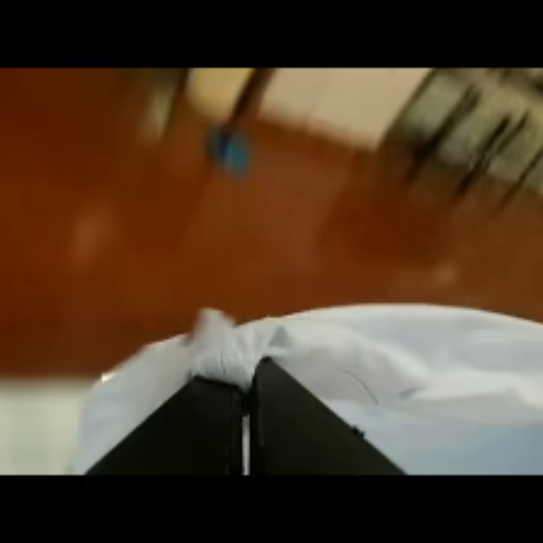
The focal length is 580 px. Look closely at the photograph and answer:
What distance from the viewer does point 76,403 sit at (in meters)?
0.645

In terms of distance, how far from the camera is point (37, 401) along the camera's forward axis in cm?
62.5

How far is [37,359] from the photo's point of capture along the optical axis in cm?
64.3

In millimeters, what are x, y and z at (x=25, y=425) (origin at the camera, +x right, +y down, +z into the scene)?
(-237, 150, 605)

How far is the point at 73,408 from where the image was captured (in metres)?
0.641

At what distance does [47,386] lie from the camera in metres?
0.638

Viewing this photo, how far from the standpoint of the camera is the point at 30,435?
602mm

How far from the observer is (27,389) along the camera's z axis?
0.626 meters

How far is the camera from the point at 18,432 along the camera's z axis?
1.960 feet

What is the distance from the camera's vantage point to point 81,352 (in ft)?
2.222
